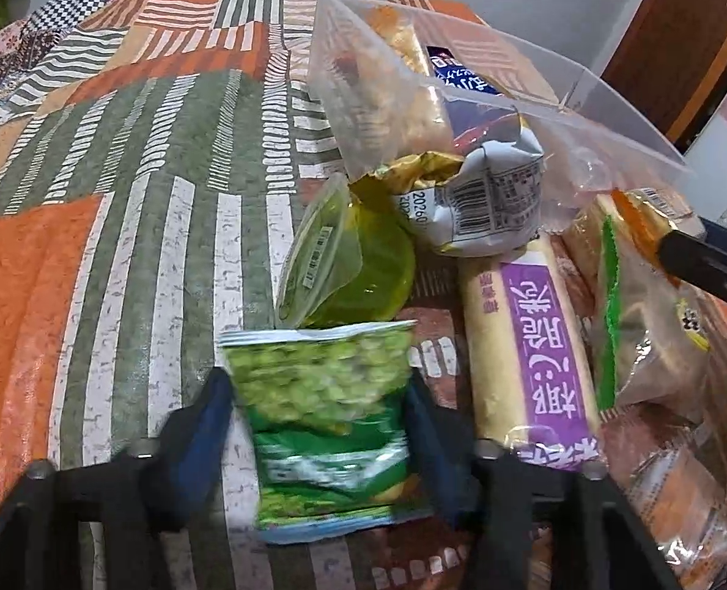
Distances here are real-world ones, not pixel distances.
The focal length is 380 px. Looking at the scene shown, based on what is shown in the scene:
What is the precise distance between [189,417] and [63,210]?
0.459 feet

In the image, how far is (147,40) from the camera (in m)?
0.347

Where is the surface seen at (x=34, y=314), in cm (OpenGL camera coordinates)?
(-13.4, -1.0, -11.1)

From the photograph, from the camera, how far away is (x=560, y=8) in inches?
53.57

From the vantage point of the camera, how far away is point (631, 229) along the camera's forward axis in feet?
0.440

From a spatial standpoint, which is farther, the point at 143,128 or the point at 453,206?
the point at 143,128

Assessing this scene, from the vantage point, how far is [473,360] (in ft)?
0.402

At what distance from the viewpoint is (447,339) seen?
140mm

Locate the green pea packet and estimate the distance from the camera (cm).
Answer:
(326, 424), 9.9 cm

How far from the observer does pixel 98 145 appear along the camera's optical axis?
16.8 centimetres

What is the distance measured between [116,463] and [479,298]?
12.1cm

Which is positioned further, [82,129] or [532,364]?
[82,129]

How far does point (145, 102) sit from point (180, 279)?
14.8 cm

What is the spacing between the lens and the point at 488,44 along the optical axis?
0.232 metres

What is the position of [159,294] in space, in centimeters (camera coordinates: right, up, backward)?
(-7.4, 0.0, -12.3)

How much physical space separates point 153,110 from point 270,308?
154 millimetres

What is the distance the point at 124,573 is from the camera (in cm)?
3.9

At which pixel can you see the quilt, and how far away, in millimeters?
(11,314), 109 millimeters

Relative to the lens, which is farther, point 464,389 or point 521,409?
point 464,389
